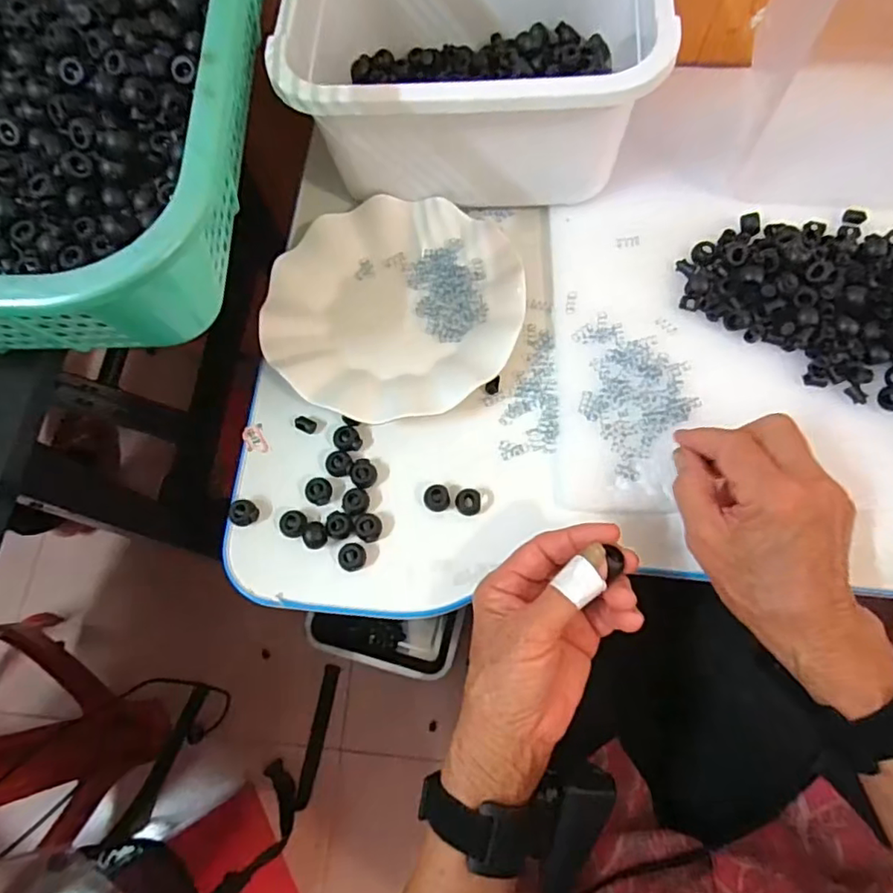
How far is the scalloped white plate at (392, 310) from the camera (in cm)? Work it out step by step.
Opposite edges: (260, 310), (525, 310)
True span ≈ 19.5 cm
Span in pixels = 525 − 260 = 265 px
Focal length ≈ 570 px
Distance from the camera = focal length × true span ÷ span in pixels = 570 × 19.5 ÷ 265 = 41.9 cm
